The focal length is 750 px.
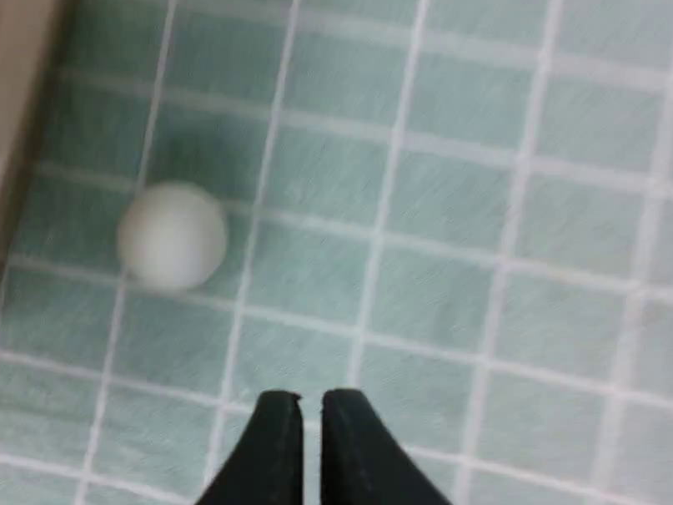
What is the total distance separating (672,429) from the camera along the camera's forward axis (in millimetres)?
285

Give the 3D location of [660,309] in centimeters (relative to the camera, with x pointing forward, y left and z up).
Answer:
(28.5, -11.7, -2.1)

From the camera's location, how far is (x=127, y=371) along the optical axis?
29.7cm

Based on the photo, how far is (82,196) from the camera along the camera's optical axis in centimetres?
29.6

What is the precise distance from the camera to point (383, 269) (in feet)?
0.953

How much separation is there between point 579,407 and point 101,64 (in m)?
0.225

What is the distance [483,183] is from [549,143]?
1.09 inches

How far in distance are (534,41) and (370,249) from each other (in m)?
0.098

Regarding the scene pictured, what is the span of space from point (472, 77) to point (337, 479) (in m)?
0.222

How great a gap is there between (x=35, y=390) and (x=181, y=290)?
0.073 meters

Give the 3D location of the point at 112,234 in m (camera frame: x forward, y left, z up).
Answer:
(0.296, 0.089, 0.007)

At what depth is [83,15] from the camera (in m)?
0.294

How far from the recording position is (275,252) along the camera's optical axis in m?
0.293

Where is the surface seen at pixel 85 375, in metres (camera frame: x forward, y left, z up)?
(0.298, 0.101, -0.049)

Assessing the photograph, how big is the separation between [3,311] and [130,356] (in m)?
0.056

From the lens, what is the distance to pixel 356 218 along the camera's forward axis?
0.291m

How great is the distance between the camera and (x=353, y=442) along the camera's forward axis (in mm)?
97

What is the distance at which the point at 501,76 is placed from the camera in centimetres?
28.8
